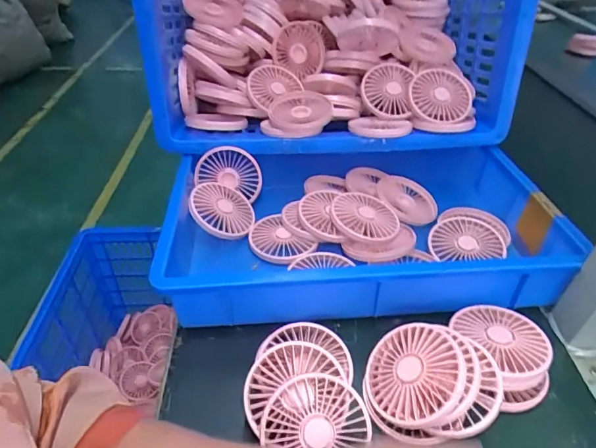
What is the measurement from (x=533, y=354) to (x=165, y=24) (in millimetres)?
576

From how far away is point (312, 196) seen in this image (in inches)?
21.36

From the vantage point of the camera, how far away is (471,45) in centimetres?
63.3

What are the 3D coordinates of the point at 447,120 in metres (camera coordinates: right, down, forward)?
(0.202, -0.140, 0.570)

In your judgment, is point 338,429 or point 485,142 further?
point 485,142

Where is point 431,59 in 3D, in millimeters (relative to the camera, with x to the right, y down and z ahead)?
(202, -248, 637)

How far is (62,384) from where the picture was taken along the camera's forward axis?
0.920 feet

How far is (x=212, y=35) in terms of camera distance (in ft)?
1.982

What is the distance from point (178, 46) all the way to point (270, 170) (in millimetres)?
217

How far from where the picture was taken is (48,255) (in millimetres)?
1421

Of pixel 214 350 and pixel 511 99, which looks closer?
pixel 214 350

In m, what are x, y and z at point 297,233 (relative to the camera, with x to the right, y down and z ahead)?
(0.000, 0.012, 0.514)

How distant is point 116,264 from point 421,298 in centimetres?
84.6

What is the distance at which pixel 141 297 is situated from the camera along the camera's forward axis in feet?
3.699

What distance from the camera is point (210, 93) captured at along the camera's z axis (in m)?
0.594

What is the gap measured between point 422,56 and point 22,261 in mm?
1361

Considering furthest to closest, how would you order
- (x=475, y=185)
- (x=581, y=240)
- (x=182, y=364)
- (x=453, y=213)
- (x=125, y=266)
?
(x=125, y=266) > (x=475, y=185) > (x=453, y=213) > (x=581, y=240) > (x=182, y=364)

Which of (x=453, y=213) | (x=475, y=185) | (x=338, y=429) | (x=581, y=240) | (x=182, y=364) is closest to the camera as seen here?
(x=338, y=429)

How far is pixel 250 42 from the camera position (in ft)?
2.061

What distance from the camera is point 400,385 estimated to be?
1.167 feet

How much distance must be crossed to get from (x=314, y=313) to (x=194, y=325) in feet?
0.410

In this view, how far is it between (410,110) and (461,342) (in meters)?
0.332

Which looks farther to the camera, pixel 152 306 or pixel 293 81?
pixel 152 306
